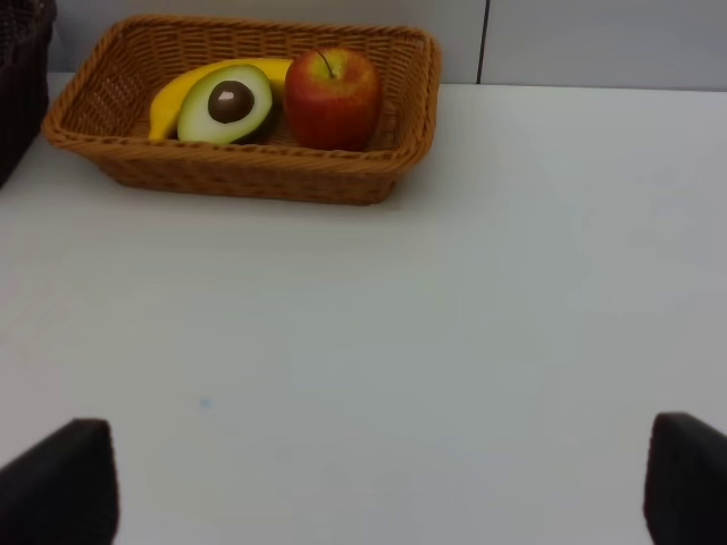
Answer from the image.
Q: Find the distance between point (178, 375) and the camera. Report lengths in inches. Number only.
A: 18.0
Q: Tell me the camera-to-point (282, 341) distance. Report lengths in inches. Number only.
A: 18.8
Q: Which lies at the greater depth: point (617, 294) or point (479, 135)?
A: point (479, 135)
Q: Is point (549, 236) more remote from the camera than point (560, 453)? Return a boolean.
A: true
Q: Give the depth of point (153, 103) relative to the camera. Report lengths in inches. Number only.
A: 24.2
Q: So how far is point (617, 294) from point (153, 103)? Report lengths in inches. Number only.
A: 16.5
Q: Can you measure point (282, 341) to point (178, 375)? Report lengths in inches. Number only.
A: 2.8
